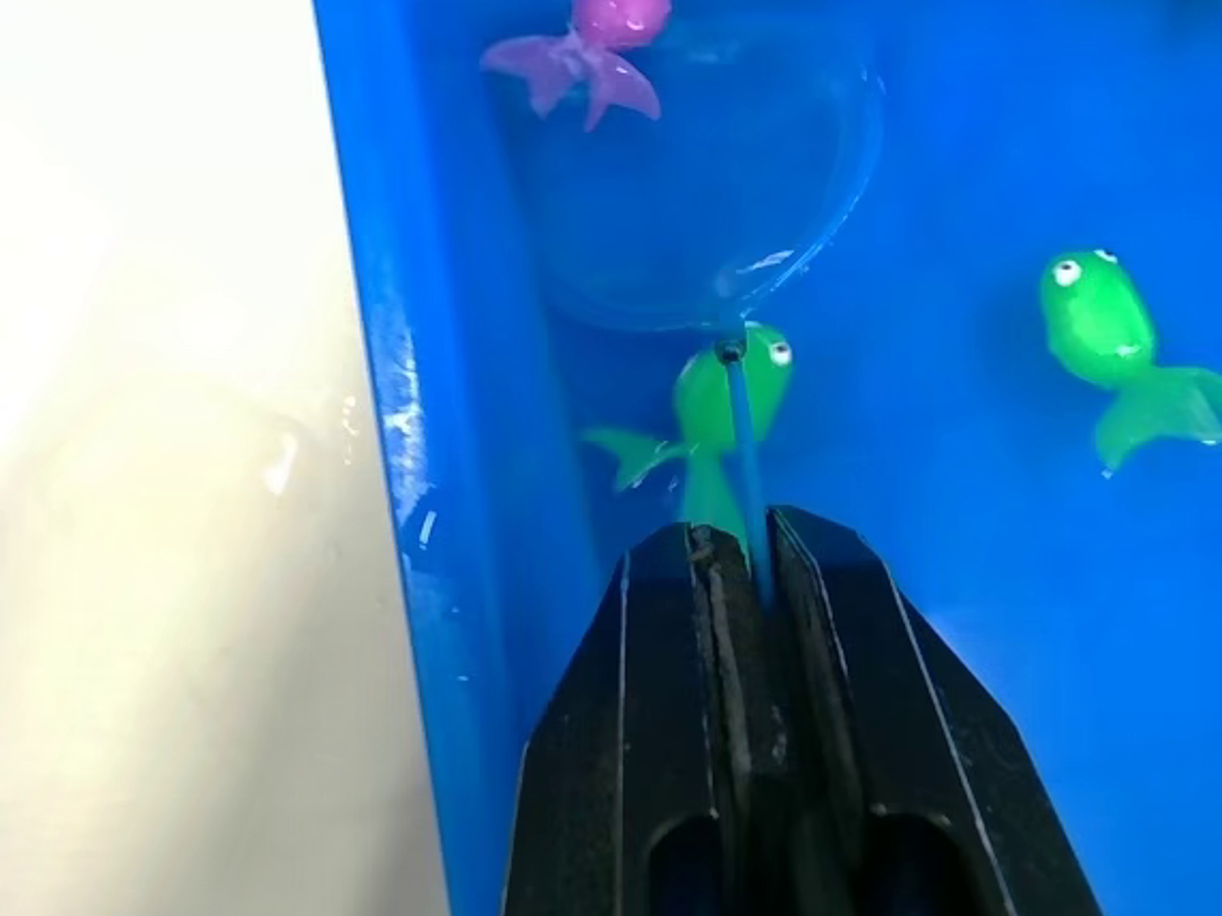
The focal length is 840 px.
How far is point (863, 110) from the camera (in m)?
0.159
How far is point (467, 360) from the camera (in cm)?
10.2
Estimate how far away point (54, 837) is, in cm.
15.5
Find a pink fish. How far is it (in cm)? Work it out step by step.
Location: (589, 26)
Endpoints: (493, 46), (643, 46)
Apparent span = 643 - 493 = 150 px
True span ≈ 2.8 cm
Depth = focal length * true span / apparent span = 840 * 2.8 / 150 = 15.7 cm
